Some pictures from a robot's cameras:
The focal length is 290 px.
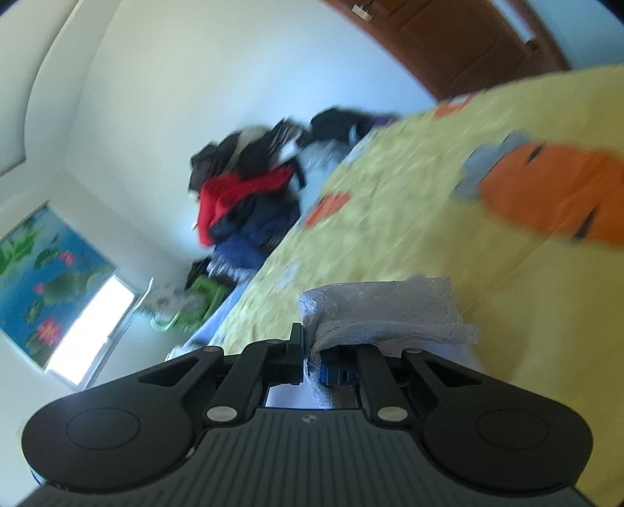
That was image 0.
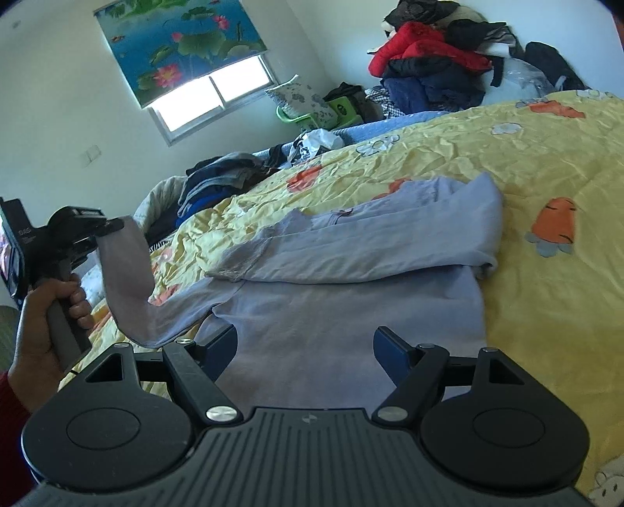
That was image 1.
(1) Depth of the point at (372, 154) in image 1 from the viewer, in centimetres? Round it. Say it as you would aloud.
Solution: fifty-seven centimetres
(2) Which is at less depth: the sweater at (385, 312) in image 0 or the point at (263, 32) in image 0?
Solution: the sweater at (385, 312) in image 0
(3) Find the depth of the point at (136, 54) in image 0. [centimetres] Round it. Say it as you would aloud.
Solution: one hundred fifty-two centimetres
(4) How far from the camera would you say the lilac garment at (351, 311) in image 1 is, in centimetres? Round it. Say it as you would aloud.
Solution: twenty-four centimetres
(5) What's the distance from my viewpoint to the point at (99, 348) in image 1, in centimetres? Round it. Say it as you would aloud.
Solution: forty-five centimetres
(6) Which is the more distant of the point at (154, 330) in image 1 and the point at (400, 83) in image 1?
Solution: the point at (400, 83) in image 1
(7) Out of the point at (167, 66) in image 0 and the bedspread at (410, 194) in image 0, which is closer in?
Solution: the bedspread at (410, 194) in image 0
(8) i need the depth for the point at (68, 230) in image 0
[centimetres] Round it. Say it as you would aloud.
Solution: two hundred five centimetres
